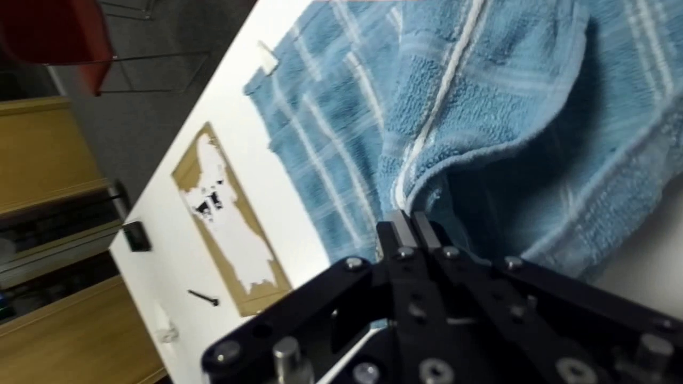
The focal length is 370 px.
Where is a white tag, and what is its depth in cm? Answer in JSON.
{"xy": [269, 60], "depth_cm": 39.3}
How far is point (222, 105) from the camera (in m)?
0.49
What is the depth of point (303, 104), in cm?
36.2
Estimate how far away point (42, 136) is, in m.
3.25
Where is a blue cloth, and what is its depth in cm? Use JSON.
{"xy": [482, 110], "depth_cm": 18.5}
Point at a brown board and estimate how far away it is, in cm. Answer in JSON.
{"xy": [216, 203], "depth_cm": 58.6}
